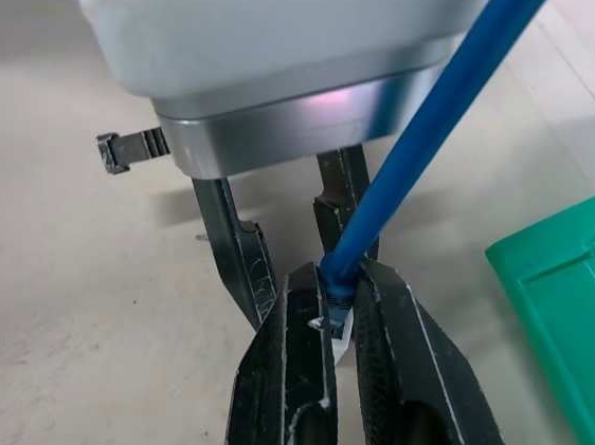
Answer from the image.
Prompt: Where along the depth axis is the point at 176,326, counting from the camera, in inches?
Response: Looks like 5 in.

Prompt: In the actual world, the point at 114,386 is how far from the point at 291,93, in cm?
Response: Around 10 cm, point to point.

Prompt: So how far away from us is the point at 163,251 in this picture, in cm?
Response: It's 14 cm away.

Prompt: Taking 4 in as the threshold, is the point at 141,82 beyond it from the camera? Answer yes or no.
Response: no

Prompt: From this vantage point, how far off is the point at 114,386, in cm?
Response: Looks like 12 cm.

